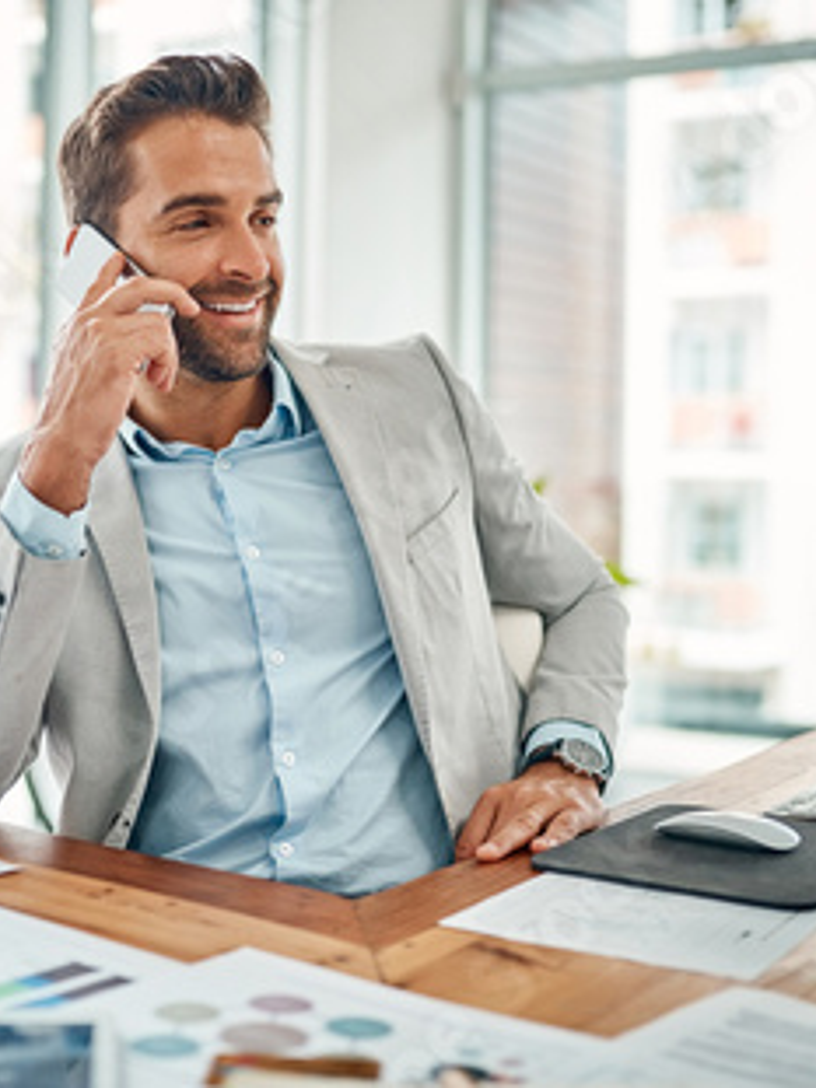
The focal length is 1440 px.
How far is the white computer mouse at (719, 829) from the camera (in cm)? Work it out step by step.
Endpoints: (657, 822), (801, 843)
True size ≈ 13.1 cm
Size in pixels = √((801 - 657)² + (843 - 822)²) = 146 px
Distance = focal length × true size / size in pixels = 1440 × 13.1 / 146 = 129.2 cm
